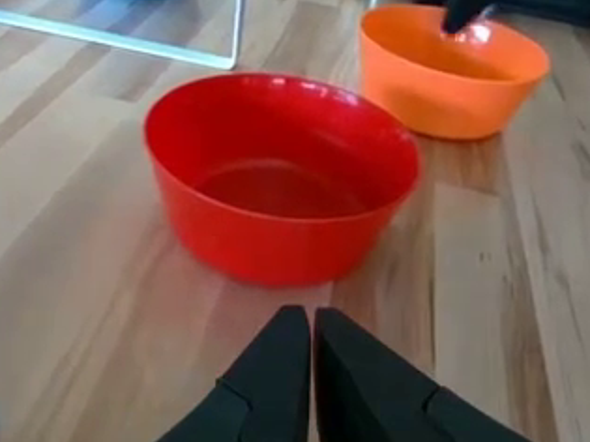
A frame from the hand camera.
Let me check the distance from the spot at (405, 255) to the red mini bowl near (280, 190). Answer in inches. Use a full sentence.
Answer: The spot at (405, 255) and the red mini bowl near (280, 190) are 2.8in apart.
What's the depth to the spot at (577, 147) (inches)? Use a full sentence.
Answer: The spot at (577, 147) has a depth from the camera of 16.0in.
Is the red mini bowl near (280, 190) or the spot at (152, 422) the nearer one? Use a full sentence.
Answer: Checking the red mini bowl near (280, 190) against the spot at (152, 422), the one with less depth is the spot at (152, 422).
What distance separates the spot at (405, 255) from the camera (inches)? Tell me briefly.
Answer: The spot at (405, 255) is at a depth of 11.6in.
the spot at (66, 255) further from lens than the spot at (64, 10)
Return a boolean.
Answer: false
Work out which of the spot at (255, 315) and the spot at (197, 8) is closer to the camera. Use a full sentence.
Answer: Looking at the spot at (255, 315) and the spot at (197, 8), the camera sits closer to the spot at (255, 315).
